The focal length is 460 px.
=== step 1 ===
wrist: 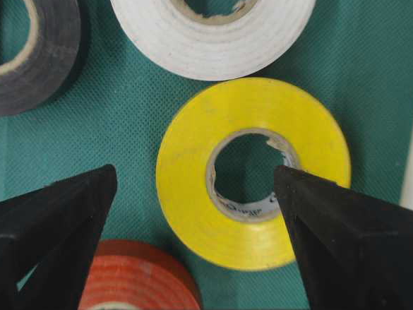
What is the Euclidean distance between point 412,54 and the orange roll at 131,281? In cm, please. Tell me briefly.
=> ~14.2 cm
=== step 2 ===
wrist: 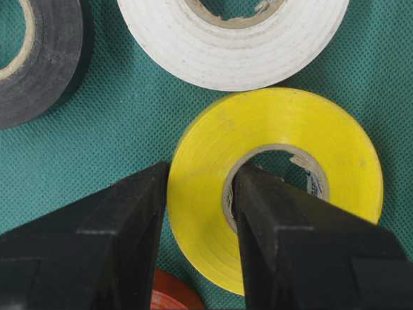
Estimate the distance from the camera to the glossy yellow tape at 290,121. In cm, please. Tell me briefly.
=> About 14.7 cm from the camera.
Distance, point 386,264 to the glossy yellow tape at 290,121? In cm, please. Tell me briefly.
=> About 7.4 cm, straight-line.
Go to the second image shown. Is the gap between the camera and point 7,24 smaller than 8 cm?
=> no
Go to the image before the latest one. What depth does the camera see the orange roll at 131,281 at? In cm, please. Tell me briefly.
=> Estimated at 17.2 cm.
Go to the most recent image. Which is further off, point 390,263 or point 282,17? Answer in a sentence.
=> Point 282,17 is further away.
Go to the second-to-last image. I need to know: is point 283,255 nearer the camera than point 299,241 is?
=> no
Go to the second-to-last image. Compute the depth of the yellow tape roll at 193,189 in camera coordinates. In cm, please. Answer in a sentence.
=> Its depth is about 16.8 cm.
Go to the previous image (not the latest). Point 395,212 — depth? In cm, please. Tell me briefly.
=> Close to 10.0 cm.
